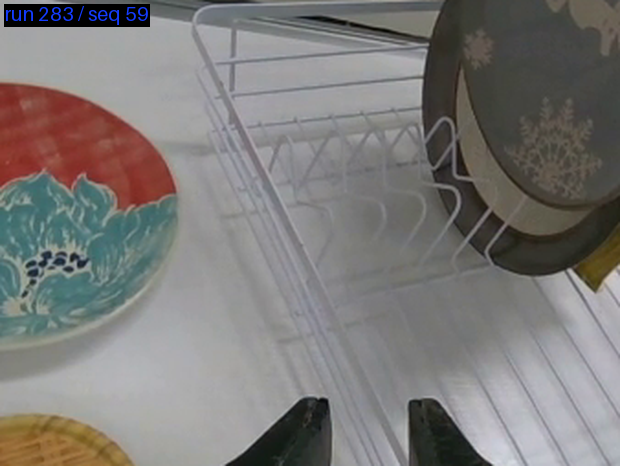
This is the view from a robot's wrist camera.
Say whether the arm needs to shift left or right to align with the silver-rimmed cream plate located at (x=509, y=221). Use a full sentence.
The side of the gripper that the silver-rimmed cream plate located at (x=509, y=221) is on is the right.
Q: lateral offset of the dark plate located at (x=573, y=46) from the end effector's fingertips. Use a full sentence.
The lateral move that lines the hand up with the dark plate located at (x=573, y=46) is 112 mm to the right.
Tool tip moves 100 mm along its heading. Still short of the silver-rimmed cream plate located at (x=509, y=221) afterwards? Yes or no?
yes
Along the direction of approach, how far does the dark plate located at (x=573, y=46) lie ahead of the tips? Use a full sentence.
Depth-wise, along the approach, the dark plate located at (x=573, y=46) lies in front of the fingers by 310 mm.
